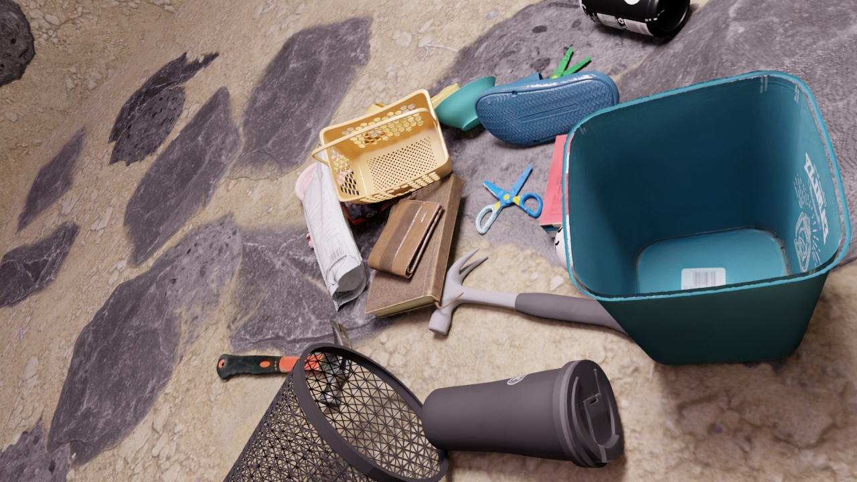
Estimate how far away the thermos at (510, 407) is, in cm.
68.0
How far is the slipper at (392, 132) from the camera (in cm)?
107.4
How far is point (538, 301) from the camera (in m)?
0.76
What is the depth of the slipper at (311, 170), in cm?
116.4
